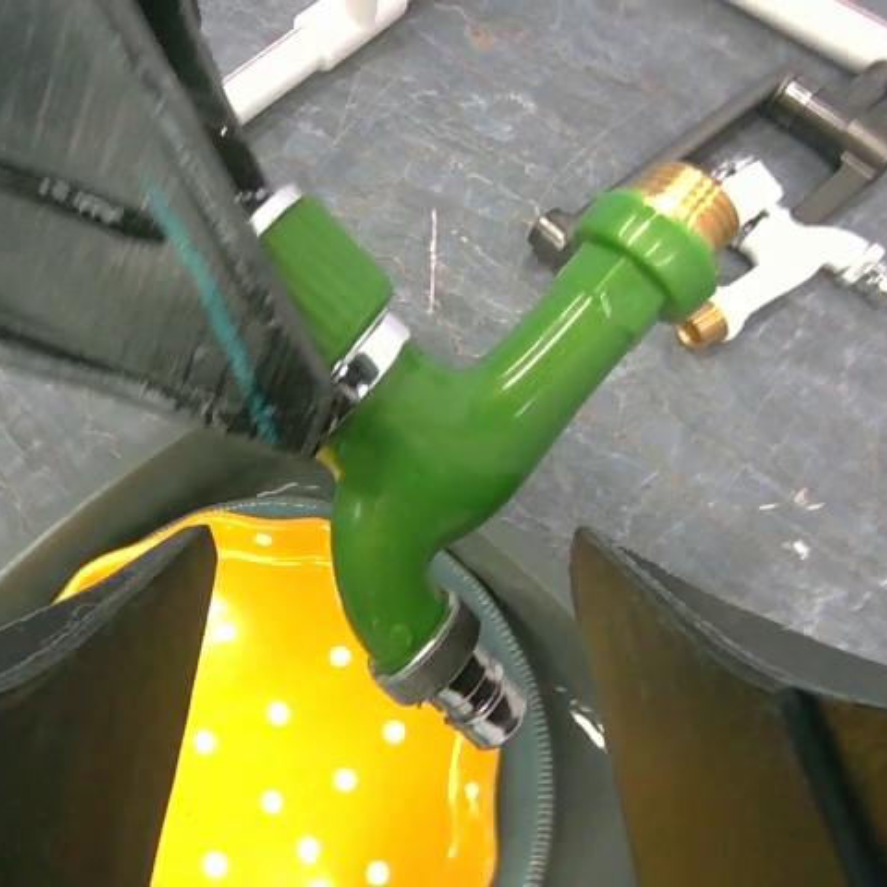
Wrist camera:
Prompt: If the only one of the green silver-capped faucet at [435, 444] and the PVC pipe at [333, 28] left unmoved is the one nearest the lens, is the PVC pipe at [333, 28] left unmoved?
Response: No.

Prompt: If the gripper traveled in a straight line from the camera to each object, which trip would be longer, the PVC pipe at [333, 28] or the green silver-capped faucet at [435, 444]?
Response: The PVC pipe.

